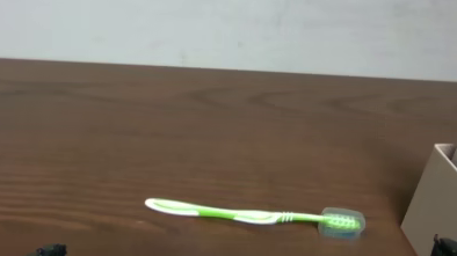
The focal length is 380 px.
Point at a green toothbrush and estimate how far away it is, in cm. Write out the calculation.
Pixel: (342, 224)
Opposite edges: (148, 199), (363, 226)
Size in pixels = sqrt((363 - 148)**2 + (226 - 199)**2) = 217 px
True size ~ 19.1 cm
Distance = focal length * true size / size in pixels = 380 * 19.1 / 217 = 33.4 cm
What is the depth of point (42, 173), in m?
0.374
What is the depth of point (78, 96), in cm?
50.9
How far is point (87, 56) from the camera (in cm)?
60.0
